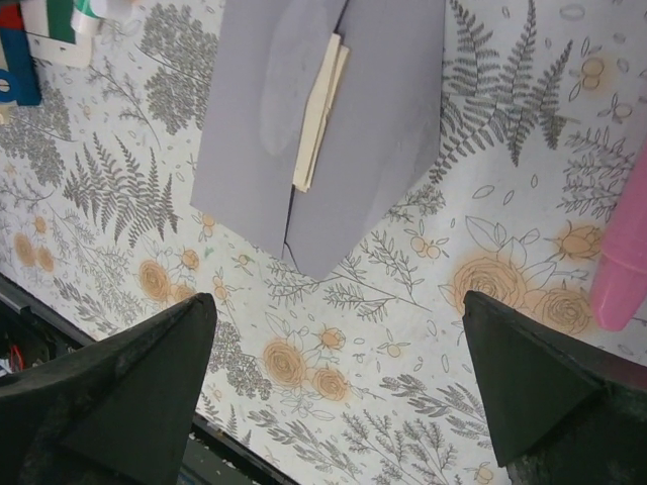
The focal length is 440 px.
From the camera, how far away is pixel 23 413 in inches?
2.45

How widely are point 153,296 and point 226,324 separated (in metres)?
0.088

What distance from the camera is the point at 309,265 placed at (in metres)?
0.306

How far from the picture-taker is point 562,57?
0.665 feet

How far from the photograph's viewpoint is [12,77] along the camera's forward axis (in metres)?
0.379

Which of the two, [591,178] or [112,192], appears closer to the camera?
[591,178]

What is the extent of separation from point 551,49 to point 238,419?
1.196ft

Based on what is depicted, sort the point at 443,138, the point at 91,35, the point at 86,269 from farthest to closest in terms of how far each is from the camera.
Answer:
the point at 86,269 → the point at 91,35 → the point at 443,138

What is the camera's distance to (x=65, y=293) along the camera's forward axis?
48.7 centimetres

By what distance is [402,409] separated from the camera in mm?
300

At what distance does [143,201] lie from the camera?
38.1cm

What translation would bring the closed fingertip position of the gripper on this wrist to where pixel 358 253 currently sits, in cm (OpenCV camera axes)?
(1.8, -1.3, 13.7)

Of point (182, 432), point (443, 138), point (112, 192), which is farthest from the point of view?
point (112, 192)

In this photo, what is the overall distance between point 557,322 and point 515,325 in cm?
15.4

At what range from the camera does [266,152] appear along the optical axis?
0.975 feet

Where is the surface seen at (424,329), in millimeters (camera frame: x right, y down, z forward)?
(64, 56, 276)

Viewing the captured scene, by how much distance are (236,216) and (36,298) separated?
0.346 m

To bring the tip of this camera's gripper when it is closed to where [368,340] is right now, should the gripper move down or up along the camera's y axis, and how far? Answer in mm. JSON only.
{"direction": "down", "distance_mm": 47}

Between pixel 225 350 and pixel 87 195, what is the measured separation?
0.200 meters

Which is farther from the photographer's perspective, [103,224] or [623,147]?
[103,224]

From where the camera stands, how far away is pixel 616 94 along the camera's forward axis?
0.195 metres

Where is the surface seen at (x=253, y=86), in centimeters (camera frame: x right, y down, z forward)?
(-4.6, -10.4, 29.3)

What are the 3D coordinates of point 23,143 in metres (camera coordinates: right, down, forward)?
(-0.303, -0.100, 0.452)

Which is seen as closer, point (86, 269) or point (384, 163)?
point (384, 163)

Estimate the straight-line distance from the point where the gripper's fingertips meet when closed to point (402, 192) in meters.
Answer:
0.128

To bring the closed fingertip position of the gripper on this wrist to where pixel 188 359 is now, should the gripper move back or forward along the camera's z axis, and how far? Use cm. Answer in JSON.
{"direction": "back", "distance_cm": 2.4}

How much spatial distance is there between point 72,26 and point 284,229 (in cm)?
25.5
